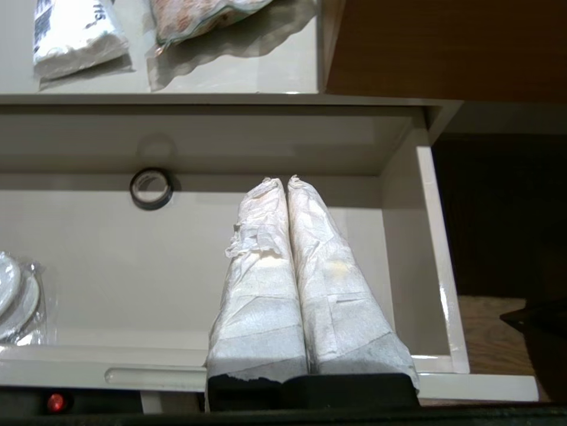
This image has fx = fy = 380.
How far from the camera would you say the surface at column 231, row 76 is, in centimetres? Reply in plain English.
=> In this image, the depth of the surface at column 231, row 76 is roughly 39.5cm.
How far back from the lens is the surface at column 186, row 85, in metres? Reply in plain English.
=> The range from the camera to the surface at column 186, row 85 is 0.393m.
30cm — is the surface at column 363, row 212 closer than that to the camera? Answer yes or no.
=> No.
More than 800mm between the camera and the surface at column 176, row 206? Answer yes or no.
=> No.
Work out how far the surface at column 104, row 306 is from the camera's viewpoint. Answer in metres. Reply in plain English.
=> The camera sees the surface at column 104, row 306 at a depth of 0.503m.
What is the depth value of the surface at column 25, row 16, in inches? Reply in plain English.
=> From the viewpoint of this photo, the surface at column 25, row 16 is 16.1in away.
